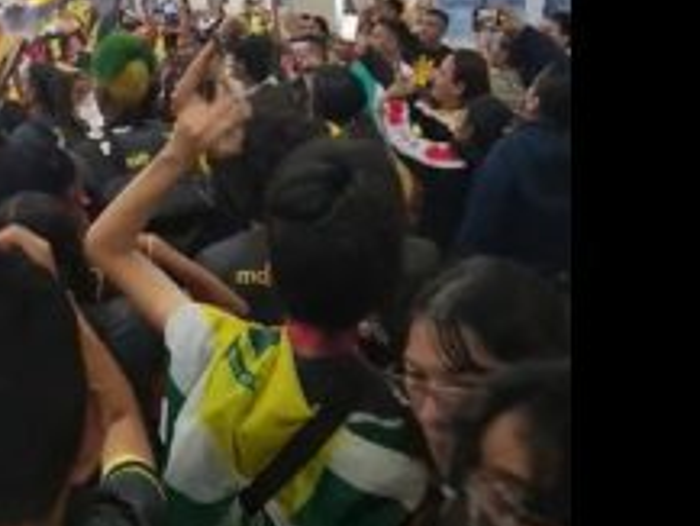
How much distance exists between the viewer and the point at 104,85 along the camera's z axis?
5.95ft

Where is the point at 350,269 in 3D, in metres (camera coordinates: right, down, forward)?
(0.00, 0.01, 0.91)

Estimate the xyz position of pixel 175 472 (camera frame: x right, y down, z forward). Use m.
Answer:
(-0.15, 0.18, 0.89)

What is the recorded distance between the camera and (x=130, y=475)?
865mm

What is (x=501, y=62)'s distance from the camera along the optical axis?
3.10m

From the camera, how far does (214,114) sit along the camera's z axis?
102 cm

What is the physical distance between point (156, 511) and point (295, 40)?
10.9 ft

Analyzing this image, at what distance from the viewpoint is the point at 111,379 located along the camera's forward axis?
873 millimetres

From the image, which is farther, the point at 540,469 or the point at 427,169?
the point at 427,169

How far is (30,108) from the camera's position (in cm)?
199

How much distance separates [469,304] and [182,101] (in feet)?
1.87

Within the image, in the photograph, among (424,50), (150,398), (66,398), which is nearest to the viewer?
(66,398)

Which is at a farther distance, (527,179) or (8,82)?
(8,82)

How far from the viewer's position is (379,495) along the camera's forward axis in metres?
0.87

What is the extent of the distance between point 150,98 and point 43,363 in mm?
1441

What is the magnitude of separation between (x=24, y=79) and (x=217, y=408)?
146cm

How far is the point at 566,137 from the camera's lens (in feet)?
3.20

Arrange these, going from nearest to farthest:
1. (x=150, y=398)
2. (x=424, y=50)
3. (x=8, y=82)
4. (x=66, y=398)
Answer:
(x=66, y=398), (x=150, y=398), (x=8, y=82), (x=424, y=50)

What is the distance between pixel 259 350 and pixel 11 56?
3.59 feet

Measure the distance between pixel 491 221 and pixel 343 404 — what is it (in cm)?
42

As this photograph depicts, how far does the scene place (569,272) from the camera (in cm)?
86

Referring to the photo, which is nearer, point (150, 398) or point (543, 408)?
point (543, 408)

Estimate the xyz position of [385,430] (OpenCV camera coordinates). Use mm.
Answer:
(27, 133, 863)
